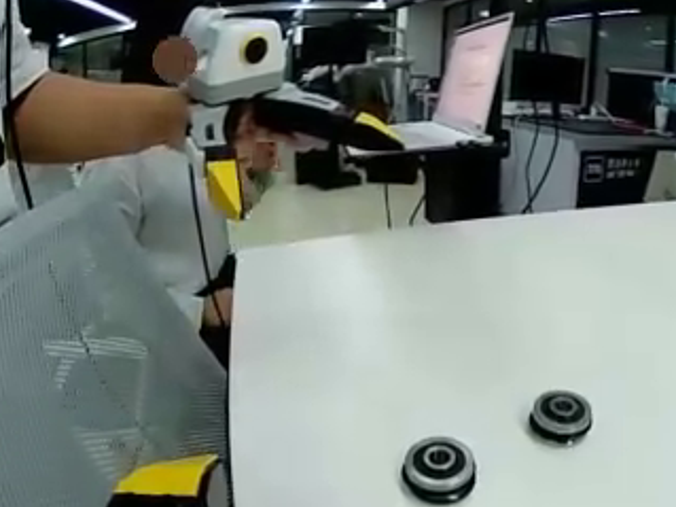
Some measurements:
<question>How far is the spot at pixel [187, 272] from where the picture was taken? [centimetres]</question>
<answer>Approximately 88.3 centimetres.</answer>
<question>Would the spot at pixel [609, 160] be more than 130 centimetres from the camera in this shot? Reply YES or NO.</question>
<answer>YES.</answer>
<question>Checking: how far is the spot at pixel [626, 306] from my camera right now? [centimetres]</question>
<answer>Approximately 39.9 centimetres.</answer>
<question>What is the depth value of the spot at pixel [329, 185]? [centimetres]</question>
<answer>Approximately 410.3 centimetres.</answer>
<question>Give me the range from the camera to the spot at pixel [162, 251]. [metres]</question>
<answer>Approximately 0.869 metres.</answer>
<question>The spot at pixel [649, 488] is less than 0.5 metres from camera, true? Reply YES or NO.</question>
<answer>YES.</answer>
